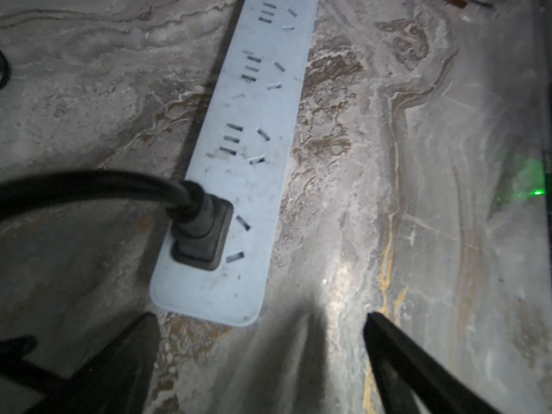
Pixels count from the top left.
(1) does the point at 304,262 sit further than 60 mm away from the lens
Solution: Yes.
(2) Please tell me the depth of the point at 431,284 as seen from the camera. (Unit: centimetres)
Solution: 13.8 cm.
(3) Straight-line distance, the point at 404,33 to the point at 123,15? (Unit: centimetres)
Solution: 21.2 cm.
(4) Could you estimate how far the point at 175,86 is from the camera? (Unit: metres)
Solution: 0.137 m.
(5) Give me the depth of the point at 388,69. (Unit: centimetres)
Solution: 17.6 cm.
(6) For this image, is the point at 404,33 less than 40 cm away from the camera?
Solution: Yes.
